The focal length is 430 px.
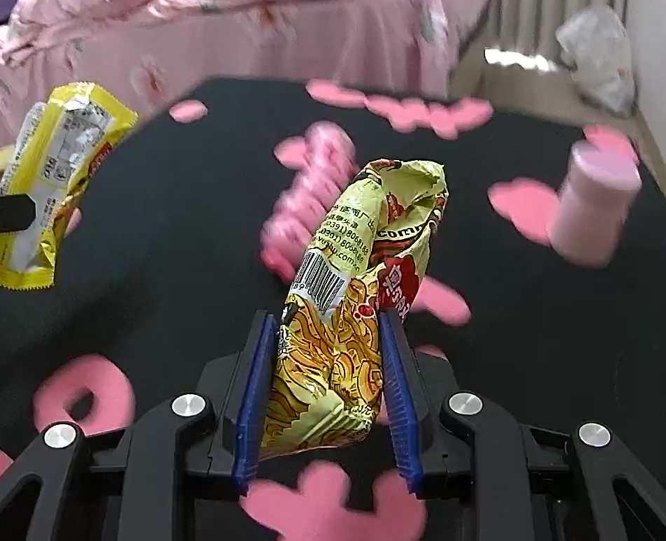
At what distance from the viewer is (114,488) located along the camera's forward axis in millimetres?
68

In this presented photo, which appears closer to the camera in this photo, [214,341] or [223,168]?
[214,341]

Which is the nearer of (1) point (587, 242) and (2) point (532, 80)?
(1) point (587, 242)

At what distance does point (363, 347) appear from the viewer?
12.3 cm

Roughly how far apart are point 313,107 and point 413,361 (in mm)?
382

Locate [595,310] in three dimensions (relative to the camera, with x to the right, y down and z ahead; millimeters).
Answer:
(160, 29, 230)

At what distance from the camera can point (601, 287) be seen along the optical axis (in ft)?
0.798

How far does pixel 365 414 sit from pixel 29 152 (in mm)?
208

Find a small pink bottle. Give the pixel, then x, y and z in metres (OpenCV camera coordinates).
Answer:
(595, 201), at (0.165, -0.038, 0.233)

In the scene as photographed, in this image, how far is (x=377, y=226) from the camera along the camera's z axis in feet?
0.504

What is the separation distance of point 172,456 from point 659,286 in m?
0.307

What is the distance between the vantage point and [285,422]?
112 millimetres

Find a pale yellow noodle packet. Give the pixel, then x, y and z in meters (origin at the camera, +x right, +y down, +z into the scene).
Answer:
(360, 285), at (0.009, 0.005, 0.134)

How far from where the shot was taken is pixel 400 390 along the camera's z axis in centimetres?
8.8

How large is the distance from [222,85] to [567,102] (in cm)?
160.3

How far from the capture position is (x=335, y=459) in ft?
0.578

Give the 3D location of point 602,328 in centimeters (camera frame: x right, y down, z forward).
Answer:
(15.9, 3.9, 22.0)

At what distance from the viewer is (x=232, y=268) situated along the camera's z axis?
26.1cm

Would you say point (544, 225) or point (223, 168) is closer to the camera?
point (544, 225)
